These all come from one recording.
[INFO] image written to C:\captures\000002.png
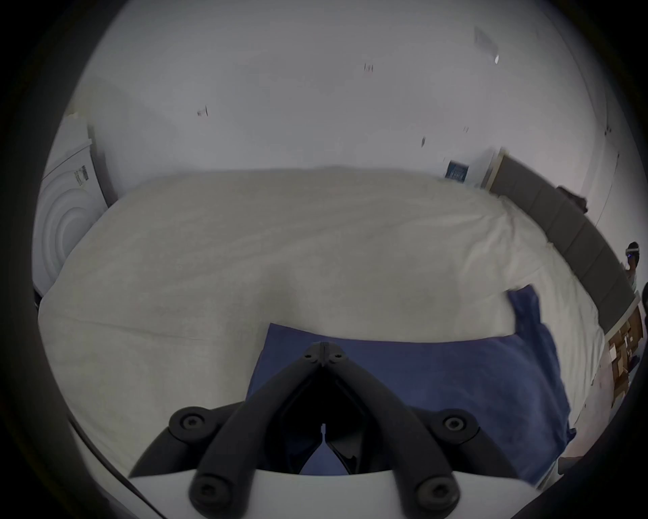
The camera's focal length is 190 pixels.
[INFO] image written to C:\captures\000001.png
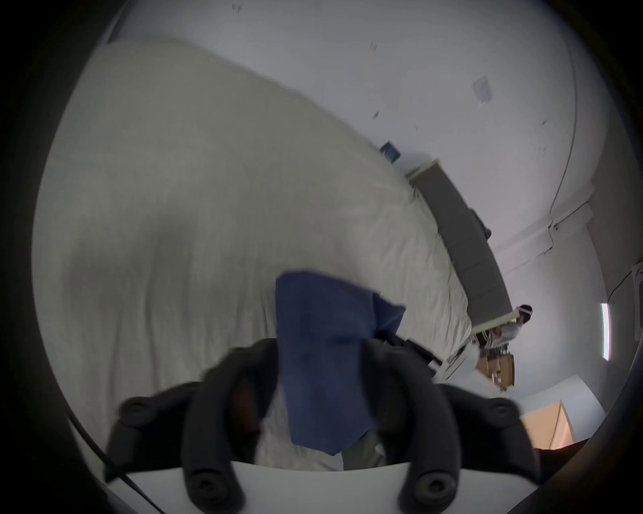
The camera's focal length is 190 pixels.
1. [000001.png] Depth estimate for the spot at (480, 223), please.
1019 millimetres
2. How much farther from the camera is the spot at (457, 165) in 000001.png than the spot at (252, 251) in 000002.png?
948 millimetres
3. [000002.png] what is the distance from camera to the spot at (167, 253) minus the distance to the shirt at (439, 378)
107 millimetres
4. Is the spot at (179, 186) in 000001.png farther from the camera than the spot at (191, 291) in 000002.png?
No
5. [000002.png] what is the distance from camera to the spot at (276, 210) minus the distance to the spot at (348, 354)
221 millimetres
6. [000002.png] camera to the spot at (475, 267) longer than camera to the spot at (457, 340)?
Yes
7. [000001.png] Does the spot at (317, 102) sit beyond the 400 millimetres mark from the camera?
Yes
